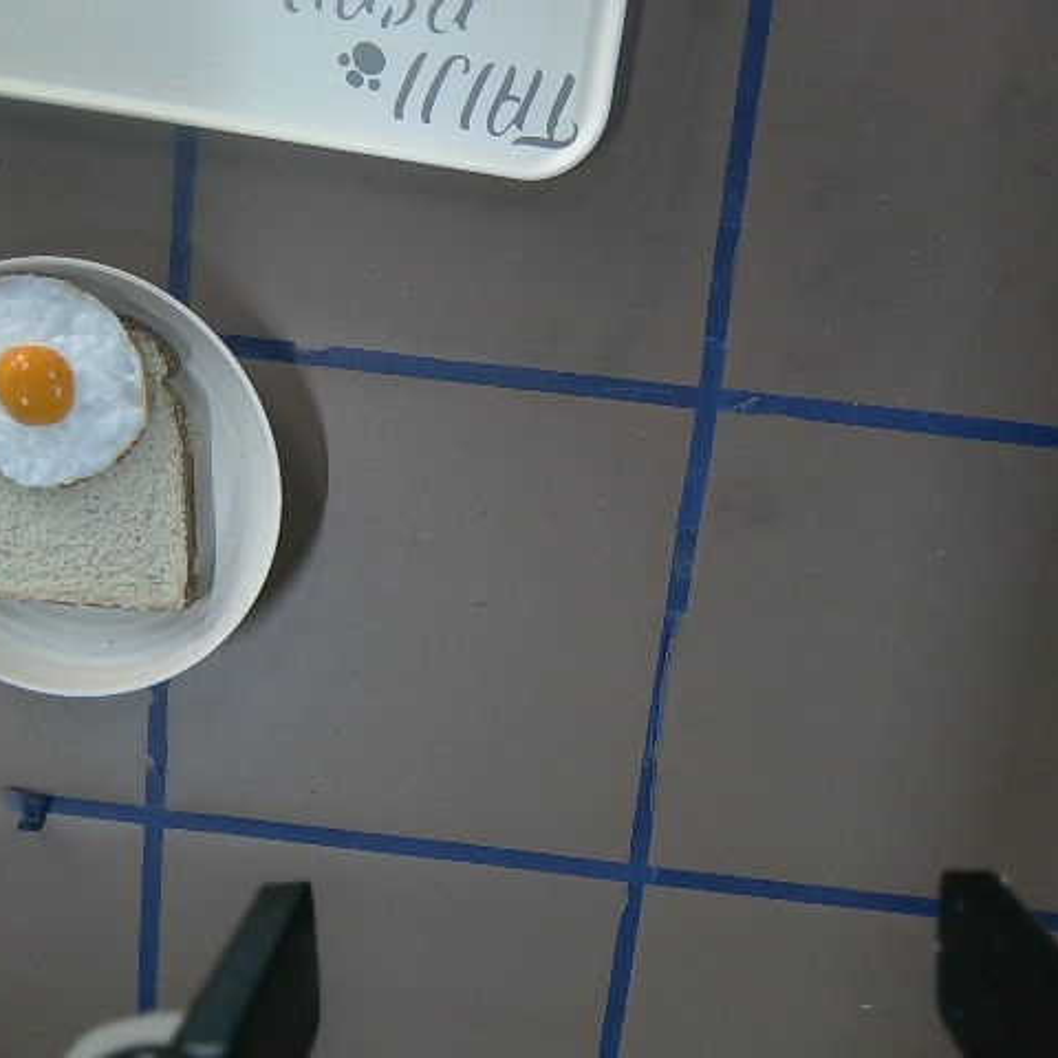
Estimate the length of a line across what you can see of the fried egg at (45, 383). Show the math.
Physical size ≈ 9.2 cm
Edge pixels: (45, 278), (45, 486)
Apparent size = 486 − 278 = 208 px
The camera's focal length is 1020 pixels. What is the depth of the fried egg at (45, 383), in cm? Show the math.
Distance = focal length × physical size ÷ apparent size = 1020 × 9.2 ÷ 208 = 45.1 cm
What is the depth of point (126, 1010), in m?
0.541
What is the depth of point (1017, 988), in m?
0.121
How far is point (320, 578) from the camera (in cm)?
49.2
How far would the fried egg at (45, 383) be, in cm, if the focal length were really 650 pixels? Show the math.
Distance = focal length × physical size ÷ apparent size = 650 × 9.2 ÷ 208 = 28.7 cm
